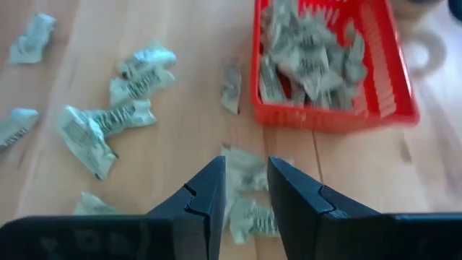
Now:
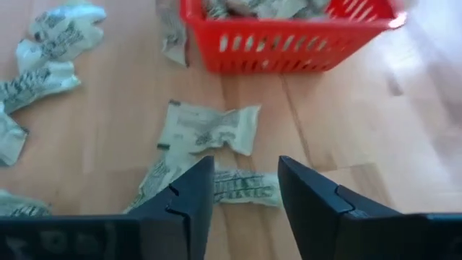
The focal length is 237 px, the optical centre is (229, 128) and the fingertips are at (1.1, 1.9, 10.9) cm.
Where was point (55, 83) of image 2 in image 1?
[138, 118]
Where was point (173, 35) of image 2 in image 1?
[231, 88]
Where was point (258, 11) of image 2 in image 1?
[303, 83]
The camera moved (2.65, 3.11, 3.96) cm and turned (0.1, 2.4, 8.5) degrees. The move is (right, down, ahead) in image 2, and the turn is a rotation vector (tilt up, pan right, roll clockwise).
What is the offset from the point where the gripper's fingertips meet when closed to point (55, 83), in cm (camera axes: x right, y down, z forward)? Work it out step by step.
Same point in image 1: (138, 118)
Lens distortion: small
Without the rotation = (138, 118) rotated by (-0.1, -2.4, -8.5) degrees = (126, 133)
Disparity in x = 126 - 55 = 71 px
Pixels from centre = 126 - 229 = -103 px
Depth = (focal length * move right - pixels from centre * move ahead) / disparity = (237 * 2.65 - (-103) * 3.96) / 71 = (628.05 - (-407.88)) / 71 = 1035.93 / 71 = 14.6 cm
Right of the camera: about -10.9 cm
Down from the camera: about -2.8 cm
From the fingertips = (right, down, depth) - fingertips = (-10.9, -2.8, 14.6) - (1.1, 1.9, 10.9) = (-12.0, -4.7, 3.7) cm
Between the fingers? no
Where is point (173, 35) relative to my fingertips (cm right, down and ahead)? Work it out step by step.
Same point in image 1: (231, 88)
Lens distortion: small
Without the rotation = (231, 88) rotated by (-0.1, -2.4, -8.5) degrees = (215, 89)
Disparity in y = 89 - 35 = 54 px
Pixels from centre = 89 - 128 = -39 px
Depth = (focal length * move down - pixels from centre * move ahead) / disparity = (237 * 3.11 - (-39) * 3.96) / 54 = (737.07 - (-154.44)) / 54 = 891.51 / 54 = 16.5 cm
Right of the camera = (x - centre x) * depth / focal length = (173 - 229) * 16.5 / 237 = -3.9 cm
Down from the camera = (y - centre y) * depth / focal length = (35 - 128) * 16.5 / 237 = -6.5 cm
From the fingertips = (right, down, depth) - fingertips = (-3.9, -6.5, 16.5) - (1.1, 1.9, 10.9) = (-5.0, -8.4, 5.6) cm
Between the fingers? no
